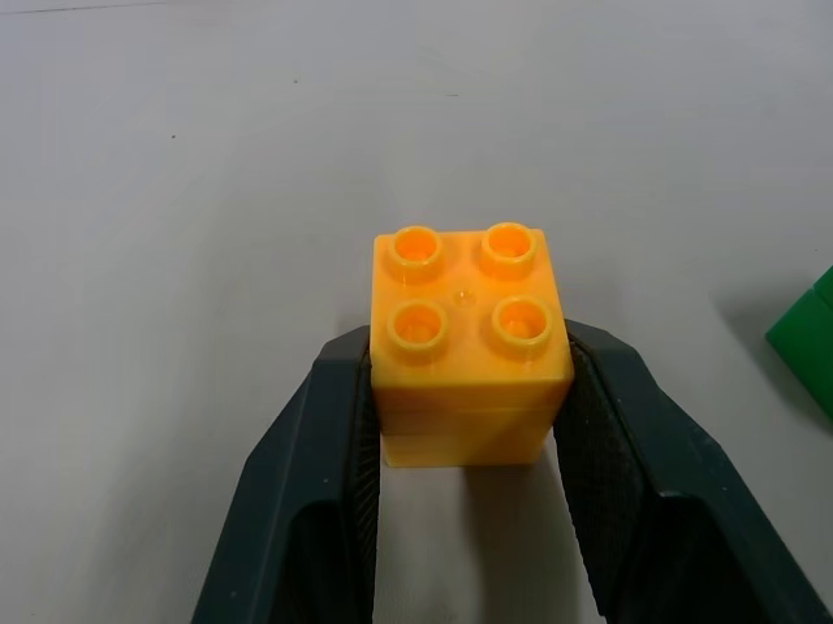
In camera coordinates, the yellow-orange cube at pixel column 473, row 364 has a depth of 7.8 cm.
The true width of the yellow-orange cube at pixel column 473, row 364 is 3.1 cm.
